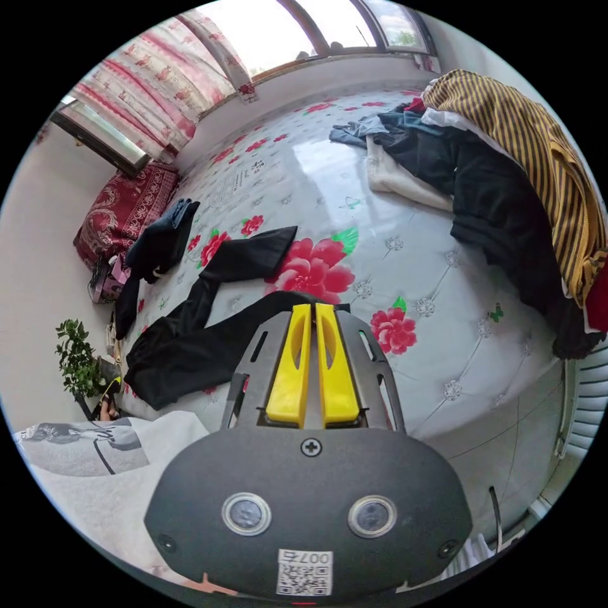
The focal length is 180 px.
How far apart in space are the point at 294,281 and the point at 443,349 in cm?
29.8

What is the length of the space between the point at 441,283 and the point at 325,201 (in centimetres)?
32.1

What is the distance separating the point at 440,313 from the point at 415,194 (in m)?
0.255

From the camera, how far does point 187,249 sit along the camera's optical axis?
60.3 centimetres

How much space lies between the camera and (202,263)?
519 millimetres

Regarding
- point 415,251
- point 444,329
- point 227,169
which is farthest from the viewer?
point 227,169

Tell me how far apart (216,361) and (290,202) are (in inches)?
17.65

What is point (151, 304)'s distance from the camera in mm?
626

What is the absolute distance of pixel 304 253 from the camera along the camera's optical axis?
367mm

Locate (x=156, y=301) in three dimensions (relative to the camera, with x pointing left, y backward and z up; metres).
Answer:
(0.640, -0.607, 0.037)

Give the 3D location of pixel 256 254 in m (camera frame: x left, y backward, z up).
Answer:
(0.108, -0.375, 0.125)

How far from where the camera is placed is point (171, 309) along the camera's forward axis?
528mm

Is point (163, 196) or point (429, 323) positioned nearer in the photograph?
point (429, 323)

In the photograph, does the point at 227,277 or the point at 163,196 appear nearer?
the point at 227,277

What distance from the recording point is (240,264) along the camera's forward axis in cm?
39.1

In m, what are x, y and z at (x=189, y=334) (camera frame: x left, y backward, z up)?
(0.300, -0.401, -0.061)

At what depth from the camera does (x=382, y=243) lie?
0.306 meters

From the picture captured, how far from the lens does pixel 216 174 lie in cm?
78.7

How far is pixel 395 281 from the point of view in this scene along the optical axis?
0.280 meters

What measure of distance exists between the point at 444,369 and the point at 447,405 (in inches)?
2.26

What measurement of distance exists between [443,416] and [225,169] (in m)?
1.284

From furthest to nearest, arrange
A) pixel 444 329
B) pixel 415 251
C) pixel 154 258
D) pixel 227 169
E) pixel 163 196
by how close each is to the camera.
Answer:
pixel 163 196 > pixel 227 169 > pixel 154 258 > pixel 415 251 > pixel 444 329

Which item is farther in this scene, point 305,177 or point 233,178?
point 233,178
